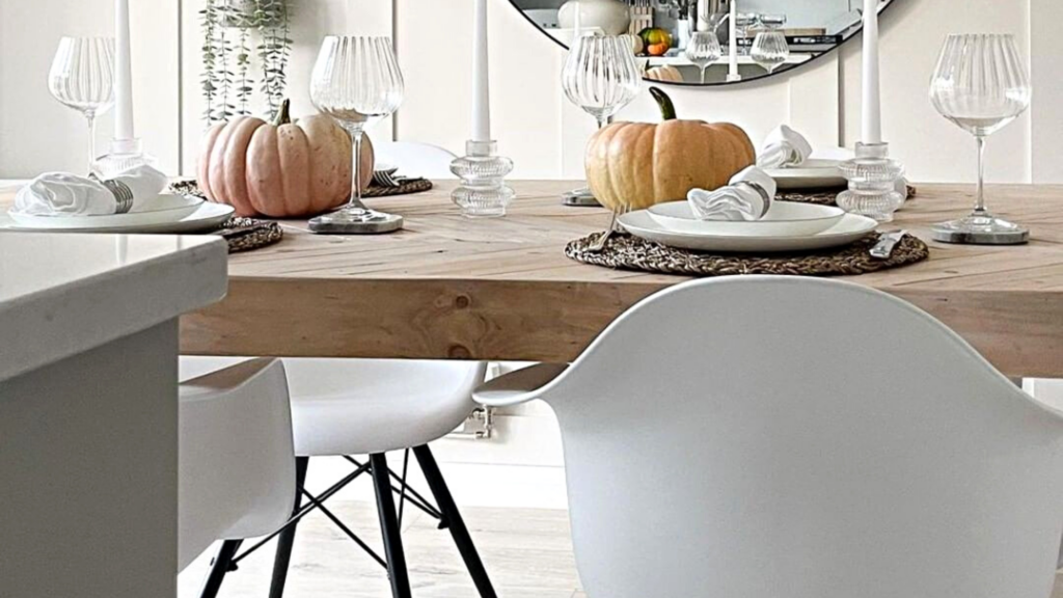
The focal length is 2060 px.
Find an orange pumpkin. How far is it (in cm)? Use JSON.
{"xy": [280, 166], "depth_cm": 252.3}
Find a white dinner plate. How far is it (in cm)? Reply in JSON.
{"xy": [747, 244], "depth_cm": 213.8}
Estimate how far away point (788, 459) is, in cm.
191.3
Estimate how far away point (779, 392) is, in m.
1.883
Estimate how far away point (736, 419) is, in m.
1.909
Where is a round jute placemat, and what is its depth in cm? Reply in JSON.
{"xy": [740, 262], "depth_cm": 210.8}
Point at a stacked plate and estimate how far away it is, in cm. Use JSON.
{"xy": [748, 233], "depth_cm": 216.3}
